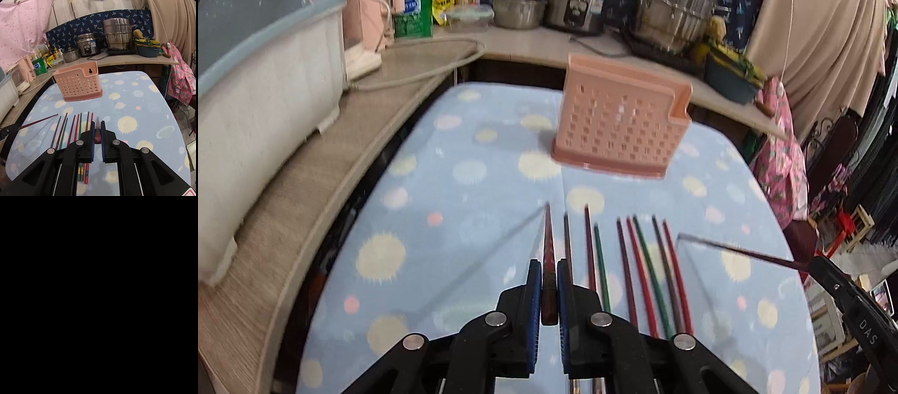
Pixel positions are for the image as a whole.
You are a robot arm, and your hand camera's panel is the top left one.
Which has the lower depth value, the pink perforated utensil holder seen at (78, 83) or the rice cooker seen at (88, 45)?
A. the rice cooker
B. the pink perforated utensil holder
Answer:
B. the pink perforated utensil holder
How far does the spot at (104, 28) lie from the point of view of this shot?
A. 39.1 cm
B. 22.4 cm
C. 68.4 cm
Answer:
C. 68.4 cm
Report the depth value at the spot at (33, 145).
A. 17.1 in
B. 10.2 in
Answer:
B. 10.2 in
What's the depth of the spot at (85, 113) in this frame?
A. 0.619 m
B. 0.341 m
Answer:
B. 0.341 m
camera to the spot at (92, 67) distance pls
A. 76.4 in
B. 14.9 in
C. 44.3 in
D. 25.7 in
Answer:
B. 14.9 in
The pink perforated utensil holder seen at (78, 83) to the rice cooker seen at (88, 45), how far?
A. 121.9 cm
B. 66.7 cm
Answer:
B. 66.7 cm
